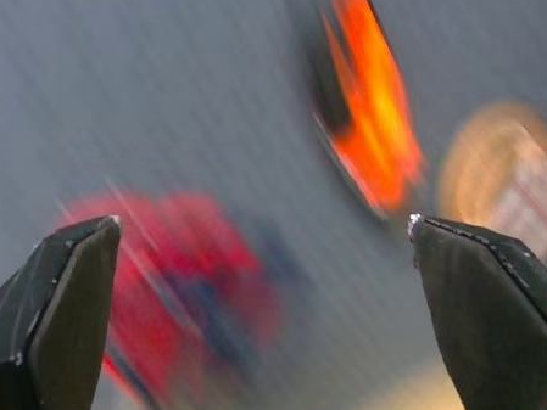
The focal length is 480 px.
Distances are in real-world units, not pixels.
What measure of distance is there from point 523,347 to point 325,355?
13.41 inches

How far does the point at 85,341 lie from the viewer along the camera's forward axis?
0.08 m

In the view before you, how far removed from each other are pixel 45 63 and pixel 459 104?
268mm

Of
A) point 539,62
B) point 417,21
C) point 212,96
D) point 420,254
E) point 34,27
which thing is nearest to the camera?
point 420,254

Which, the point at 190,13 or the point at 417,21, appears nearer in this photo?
the point at 190,13

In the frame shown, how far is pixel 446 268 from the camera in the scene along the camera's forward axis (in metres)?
0.10

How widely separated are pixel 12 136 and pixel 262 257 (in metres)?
0.17

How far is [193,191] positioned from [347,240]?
0.432ft

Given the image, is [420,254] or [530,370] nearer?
[530,370]

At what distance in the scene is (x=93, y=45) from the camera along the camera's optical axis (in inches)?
7.91

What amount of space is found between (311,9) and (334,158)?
0.09 metres

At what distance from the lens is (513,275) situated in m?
0.08

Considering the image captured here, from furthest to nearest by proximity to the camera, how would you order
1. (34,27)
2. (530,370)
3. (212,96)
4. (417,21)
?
(417,21) > (212,96) > (34,27) > (530,370)

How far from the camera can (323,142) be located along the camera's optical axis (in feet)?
0.95

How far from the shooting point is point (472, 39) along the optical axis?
12.58 inches

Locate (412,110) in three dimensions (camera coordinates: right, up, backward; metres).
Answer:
(0.089, 0.062, -0.318)

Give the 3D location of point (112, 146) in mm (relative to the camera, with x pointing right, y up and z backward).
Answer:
(-78, 28, -226)

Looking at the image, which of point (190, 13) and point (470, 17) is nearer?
point (190, 13)

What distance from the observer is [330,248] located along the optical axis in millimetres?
340

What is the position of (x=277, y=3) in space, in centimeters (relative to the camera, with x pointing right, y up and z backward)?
(0.2, 10.0, -23.4)

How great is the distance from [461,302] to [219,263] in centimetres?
21.4

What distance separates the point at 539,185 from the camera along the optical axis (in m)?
0.44

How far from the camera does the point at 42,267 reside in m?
0.07
